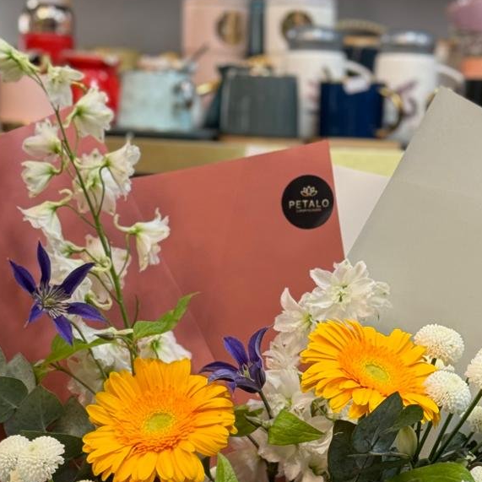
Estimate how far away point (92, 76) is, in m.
1.575
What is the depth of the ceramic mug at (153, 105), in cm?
160.7
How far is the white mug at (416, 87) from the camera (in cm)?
162.3
